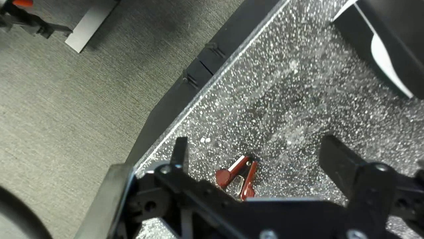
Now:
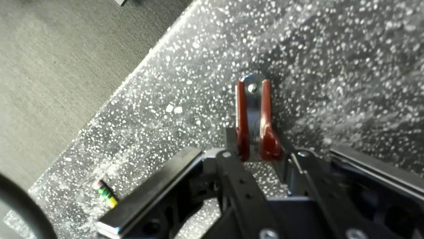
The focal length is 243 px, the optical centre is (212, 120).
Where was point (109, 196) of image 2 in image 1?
hidden
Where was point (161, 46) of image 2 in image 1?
[197, 107]
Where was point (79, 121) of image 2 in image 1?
[37, 169]
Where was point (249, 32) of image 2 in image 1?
[244, 94]
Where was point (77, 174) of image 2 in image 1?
hidden
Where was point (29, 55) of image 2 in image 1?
out of view
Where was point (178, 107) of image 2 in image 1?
[208, 138]
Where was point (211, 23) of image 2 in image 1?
[224, 92]
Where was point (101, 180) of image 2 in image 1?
hidden
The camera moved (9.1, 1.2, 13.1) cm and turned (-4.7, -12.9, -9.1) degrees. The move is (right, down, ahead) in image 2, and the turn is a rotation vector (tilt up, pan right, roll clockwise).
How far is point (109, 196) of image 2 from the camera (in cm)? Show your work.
Same point in image 1: hidden, so can't triangulate
Depth ≈ 22.6 cm
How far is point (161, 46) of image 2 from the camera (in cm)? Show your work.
Same point in image 1: (197, 107)
Lens distortion: small
Corrected for the turn = (197, 107) rotated by (4.7, 12.9, 9.1) degrees = (256, 89)
Shift in x = 256 - 161 = 95 px
Pixels from centre = 256 - 212 = 44 px
Depth = (focal length * move right - pixels from centre * move ahead) / shift = (243 * 9.1 - 44 * 13.1) / 95 = (2211.3 - 576.4) / 95 = 1634.9 / 95 = 17.2 cm
